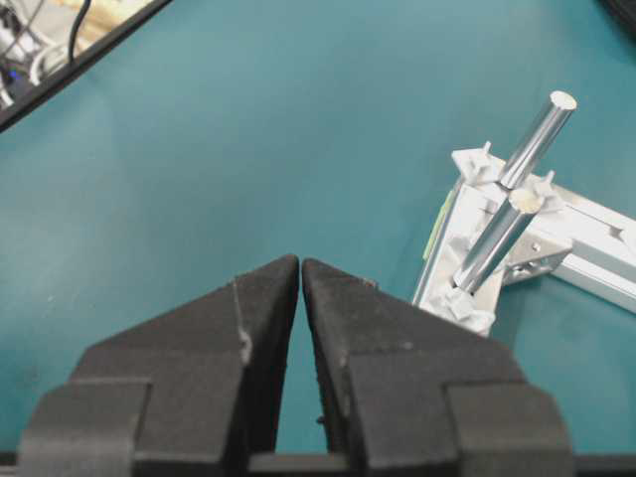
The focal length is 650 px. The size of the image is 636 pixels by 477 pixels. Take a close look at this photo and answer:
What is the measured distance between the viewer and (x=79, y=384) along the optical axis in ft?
0.25

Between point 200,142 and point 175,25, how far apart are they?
0.359ft

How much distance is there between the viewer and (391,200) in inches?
13.41

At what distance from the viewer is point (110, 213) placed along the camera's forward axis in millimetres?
294

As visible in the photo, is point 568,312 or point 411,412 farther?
point 568,312

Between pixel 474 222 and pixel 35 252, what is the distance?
7.51 inches

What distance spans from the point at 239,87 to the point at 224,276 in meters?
0.14

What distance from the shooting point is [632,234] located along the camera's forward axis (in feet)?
1.01

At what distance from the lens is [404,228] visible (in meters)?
0.33

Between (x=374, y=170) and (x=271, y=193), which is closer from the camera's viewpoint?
(x=271, y=193)

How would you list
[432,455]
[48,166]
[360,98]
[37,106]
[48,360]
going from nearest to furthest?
1. [432,455]
2. [48,360]
3. [48,166]
4. [37,106]
5. [360,98]

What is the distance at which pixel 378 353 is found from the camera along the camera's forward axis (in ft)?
0.28

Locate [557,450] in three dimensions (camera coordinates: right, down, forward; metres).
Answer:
(0.026, 0.022, 0.070)

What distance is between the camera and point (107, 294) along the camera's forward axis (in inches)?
10.46

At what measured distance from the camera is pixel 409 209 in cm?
33.9

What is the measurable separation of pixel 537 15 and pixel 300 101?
0.26 m

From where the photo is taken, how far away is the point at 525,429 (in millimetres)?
72

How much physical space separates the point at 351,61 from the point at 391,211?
13.4cm

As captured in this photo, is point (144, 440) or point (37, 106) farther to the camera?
point (37, 106)

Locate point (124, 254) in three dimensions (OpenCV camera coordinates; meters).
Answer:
(-0.082, 0.003, 0.280)

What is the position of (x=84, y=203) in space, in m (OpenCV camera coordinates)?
(-0.104, -0.020, 0.294)

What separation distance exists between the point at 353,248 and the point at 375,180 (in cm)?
5.4

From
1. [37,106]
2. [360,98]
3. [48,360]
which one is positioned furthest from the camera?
[360,98]
